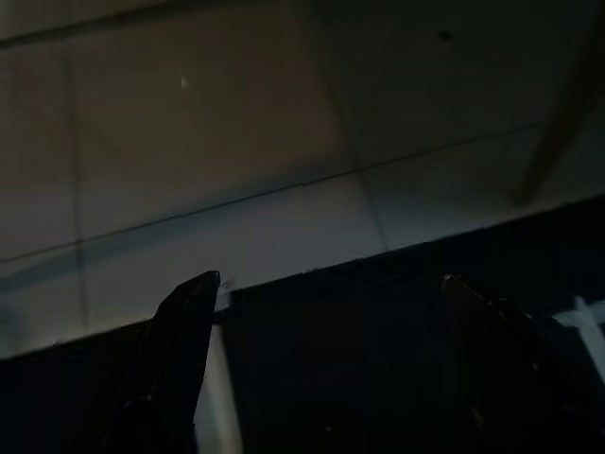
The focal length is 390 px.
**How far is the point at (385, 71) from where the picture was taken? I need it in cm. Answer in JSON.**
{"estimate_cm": 95.1}

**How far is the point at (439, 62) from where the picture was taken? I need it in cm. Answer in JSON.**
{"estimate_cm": 95.4}

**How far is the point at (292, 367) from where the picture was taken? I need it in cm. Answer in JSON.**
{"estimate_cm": 71.7}

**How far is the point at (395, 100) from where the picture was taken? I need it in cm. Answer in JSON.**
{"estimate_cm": 92.4}

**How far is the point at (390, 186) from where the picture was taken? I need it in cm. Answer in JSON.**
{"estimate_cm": 85.5}

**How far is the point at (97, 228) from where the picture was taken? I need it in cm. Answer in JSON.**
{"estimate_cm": 83.4}

